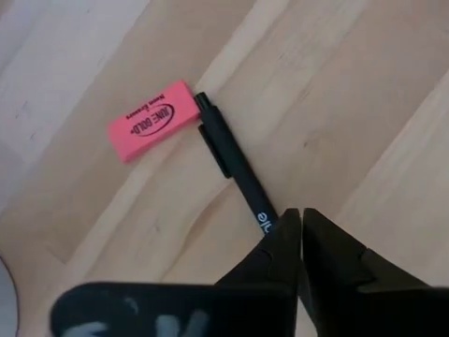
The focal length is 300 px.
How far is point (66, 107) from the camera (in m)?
0.161
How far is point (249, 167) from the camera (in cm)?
14.6
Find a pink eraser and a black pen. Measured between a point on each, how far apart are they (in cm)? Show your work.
Pink eraser: at (142, 127), depth ≈ 15.0 cm
Black pen: at (215, 130), depth ≈ 14.6 cm
Gap across the image ≈ 3.7 cm
Depth gap = 15.0 - 14.6 = 0.4 cm
Straight-line distance = sqrt(gap across the image^2 + depth gap^2) = sqrt(3.7^2 + 0.4^2) = 3.7 cm
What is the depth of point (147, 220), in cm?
15.4
